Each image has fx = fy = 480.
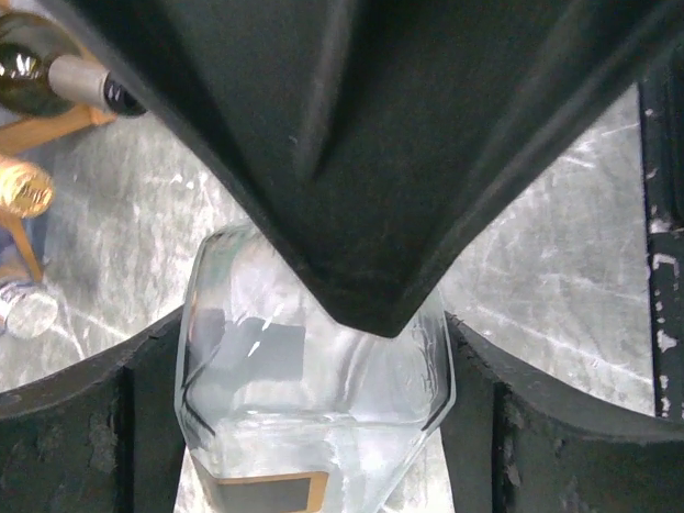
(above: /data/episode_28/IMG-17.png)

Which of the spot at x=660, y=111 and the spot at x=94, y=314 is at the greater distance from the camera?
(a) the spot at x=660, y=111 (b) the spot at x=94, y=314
(b)
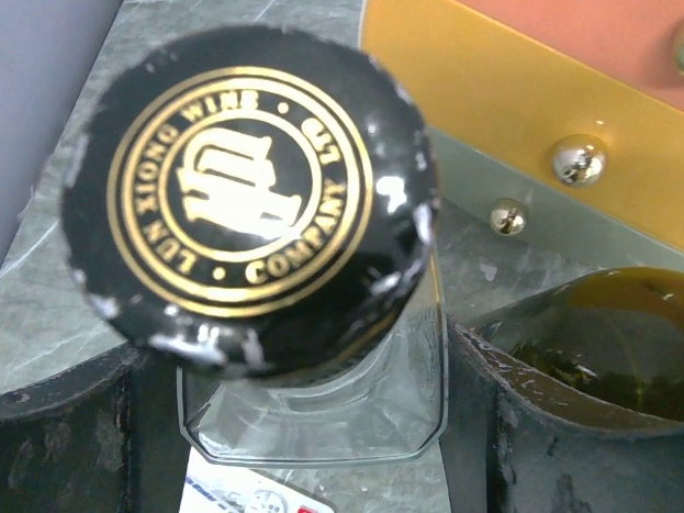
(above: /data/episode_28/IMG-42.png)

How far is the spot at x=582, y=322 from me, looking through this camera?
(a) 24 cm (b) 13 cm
(b)
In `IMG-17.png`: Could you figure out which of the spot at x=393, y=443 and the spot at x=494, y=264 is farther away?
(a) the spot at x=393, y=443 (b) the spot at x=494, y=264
(b)
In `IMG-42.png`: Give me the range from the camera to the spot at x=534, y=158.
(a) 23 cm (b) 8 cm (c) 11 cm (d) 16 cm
(a)
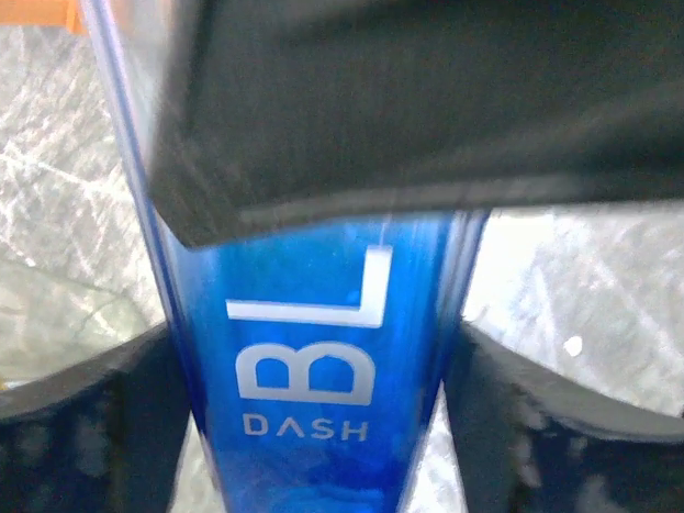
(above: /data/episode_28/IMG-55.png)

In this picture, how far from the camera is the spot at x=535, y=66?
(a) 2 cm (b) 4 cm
(b)
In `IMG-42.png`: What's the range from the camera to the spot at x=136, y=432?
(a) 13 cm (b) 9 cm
(b)
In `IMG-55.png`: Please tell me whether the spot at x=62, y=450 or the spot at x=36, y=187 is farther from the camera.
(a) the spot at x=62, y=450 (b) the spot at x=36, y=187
(b)
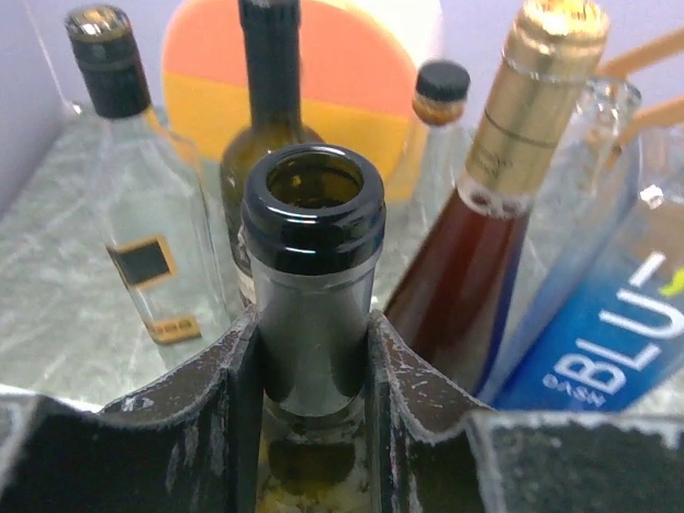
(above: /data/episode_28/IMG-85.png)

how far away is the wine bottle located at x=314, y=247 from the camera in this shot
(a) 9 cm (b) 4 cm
(a)
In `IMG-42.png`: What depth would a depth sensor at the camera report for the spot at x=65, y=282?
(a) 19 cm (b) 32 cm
(b)
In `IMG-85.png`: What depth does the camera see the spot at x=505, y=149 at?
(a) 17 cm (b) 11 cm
(a)
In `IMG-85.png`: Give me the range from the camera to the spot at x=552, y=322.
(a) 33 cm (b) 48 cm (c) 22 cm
(c)
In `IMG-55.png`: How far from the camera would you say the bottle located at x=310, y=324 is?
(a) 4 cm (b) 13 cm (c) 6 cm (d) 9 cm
(d)
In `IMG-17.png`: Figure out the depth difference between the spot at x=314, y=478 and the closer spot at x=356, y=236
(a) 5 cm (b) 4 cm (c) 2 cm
(b)
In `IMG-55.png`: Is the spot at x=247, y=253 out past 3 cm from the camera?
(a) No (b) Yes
(b)
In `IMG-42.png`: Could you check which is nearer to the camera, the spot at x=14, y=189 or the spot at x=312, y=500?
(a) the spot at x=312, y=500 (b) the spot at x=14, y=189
(a)
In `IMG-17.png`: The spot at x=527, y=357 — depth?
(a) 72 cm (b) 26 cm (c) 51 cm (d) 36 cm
(b)
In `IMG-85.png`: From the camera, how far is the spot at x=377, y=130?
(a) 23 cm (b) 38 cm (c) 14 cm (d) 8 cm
(b)
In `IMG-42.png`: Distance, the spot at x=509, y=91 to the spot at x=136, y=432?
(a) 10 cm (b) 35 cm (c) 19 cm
(c)
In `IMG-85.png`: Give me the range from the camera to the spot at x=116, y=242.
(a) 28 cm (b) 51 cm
(a)
